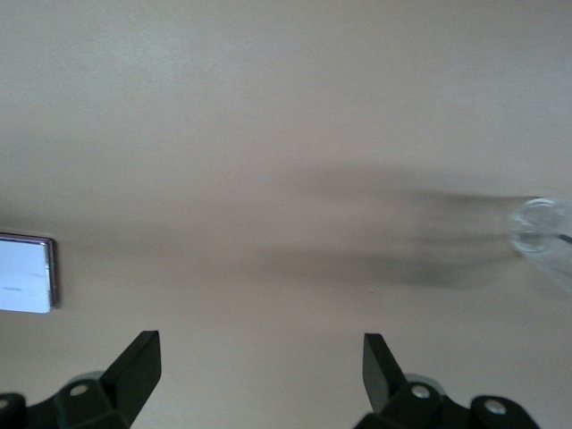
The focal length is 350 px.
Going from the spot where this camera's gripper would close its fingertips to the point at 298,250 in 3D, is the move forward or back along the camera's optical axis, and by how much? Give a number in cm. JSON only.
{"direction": "forward", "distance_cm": 20.2}

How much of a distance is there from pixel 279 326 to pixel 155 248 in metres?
0.162

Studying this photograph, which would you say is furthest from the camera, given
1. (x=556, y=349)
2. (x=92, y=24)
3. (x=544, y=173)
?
(x=556, y=349)

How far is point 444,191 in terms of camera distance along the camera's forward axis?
1.132 ft

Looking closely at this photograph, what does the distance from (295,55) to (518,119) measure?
0.721 feet

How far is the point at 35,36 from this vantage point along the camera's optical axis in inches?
12.54

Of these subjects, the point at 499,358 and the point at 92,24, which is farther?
the point at 499,358

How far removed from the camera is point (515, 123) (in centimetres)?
32.7

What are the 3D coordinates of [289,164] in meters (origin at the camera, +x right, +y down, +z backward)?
(0.001, -0.051, -0.343)

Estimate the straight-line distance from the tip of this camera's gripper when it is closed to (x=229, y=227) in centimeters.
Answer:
21.0

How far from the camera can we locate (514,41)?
1.012ft

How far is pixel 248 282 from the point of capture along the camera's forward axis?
14.85 inches

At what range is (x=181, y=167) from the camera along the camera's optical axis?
34.7 centimetres

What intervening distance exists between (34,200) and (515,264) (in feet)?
1.682

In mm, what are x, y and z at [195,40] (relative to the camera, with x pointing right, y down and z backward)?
(-86, -161, -316)

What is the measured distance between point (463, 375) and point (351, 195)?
0.256 metres

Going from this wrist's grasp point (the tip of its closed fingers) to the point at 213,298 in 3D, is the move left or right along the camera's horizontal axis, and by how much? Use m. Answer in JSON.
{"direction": "left", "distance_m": 0.073}

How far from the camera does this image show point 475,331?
15.14 inches

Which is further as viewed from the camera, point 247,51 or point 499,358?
point 499,358

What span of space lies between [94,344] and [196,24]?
1.210ft

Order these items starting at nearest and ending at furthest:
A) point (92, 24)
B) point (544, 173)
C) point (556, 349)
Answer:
point (92, 24) < point (544, 173) < point (556, 349)

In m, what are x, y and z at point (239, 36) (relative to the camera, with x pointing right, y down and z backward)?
(-0.044, -0.164, -0.314)

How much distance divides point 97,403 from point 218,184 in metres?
0.264

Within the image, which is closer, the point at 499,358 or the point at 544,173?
the point at 544,173

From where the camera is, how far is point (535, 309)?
0.376 metres

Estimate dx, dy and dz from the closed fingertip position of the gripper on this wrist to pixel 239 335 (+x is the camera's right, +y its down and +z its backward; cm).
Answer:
(-4.5, 7.7, -23.1)

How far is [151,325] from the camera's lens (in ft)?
1.296
